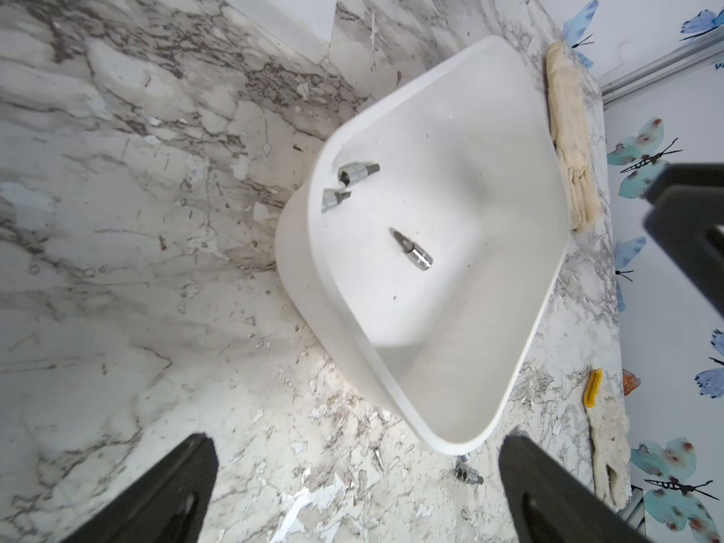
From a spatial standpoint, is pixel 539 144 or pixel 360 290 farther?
pixel 539 144

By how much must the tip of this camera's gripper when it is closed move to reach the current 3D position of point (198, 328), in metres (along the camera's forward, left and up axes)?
(0.045, 0.075, 0.027)

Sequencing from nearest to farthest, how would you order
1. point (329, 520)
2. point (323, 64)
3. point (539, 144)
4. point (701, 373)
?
point (329, 520), point (323, 64), point (539, 144), point (701, 373)

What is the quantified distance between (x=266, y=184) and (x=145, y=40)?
0.08 meters

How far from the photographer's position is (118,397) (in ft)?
0.39

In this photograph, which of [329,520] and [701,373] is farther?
[701,373]

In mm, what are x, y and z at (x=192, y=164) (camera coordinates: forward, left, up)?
(145, 81, 48)

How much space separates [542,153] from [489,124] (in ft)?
0.16

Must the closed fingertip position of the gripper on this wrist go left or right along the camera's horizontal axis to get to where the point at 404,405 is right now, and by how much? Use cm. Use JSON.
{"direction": "right", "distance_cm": 1.9}

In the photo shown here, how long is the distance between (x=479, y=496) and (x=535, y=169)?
0.863ft

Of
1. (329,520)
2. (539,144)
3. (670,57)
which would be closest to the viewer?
(329,520)

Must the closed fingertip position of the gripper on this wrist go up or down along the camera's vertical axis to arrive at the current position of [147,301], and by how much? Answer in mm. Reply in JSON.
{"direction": "up", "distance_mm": 40}

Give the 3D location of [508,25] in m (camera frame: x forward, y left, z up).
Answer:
(0.383, -0.180, 0.283)

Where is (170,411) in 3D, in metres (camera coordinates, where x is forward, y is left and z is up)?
(0.130, 0.084, -0.057)

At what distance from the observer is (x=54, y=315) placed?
111 millimetres

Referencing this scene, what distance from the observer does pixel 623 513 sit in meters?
0.50

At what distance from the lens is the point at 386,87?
234 millimetres

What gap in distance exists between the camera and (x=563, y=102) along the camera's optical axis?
0.45 meters

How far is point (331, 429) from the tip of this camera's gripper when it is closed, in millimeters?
93

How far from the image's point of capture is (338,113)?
202 millimetres

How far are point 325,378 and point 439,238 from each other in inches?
5.57

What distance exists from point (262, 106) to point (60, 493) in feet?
0.59

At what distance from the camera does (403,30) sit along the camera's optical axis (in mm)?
253

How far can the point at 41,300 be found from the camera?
0.357 feet

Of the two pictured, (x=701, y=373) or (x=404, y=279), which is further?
(x=701, y=373)

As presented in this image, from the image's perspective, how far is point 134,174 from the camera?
0.13 meters

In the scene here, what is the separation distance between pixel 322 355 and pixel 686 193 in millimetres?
164
